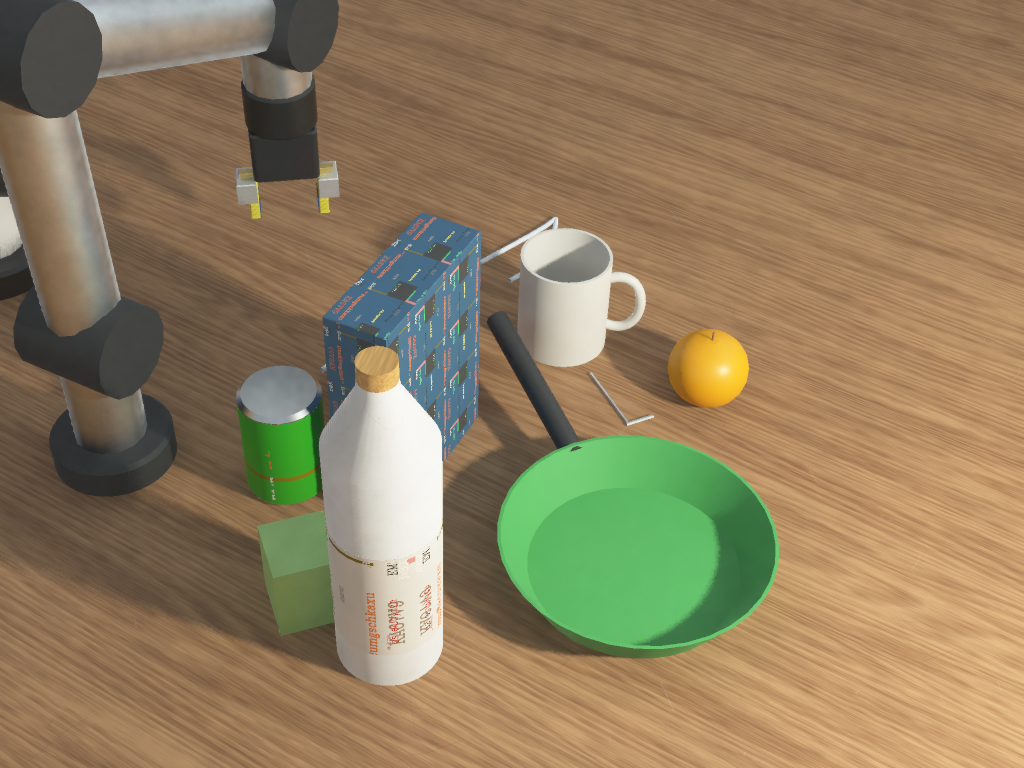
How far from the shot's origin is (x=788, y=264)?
5.120 ft

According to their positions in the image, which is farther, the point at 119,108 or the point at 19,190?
the point at 119,108

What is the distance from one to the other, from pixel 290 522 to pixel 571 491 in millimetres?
267

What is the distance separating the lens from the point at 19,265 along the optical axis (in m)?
1.463

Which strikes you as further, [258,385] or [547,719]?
[258,385]

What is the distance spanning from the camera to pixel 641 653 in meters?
1.138

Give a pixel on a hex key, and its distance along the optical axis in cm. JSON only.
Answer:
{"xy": [616, 408], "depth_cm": 137.7}

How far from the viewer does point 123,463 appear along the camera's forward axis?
1260mm

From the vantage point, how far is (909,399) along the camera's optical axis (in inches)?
55.28

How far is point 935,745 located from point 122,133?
1.166 m

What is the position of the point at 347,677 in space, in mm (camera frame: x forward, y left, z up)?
(1140, 133, -237)

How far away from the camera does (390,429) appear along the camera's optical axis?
0.969 m

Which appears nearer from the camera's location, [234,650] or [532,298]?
[234,650]

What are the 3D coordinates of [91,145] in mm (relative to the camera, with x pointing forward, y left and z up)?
(1692, 504, 286)

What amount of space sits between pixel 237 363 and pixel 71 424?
0.185 m

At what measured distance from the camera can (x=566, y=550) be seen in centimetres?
124.1

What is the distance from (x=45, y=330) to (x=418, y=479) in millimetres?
394

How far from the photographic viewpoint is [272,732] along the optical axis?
110.0 centimetres

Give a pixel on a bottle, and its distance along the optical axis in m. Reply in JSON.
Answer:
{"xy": [384, 525], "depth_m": 1.005}
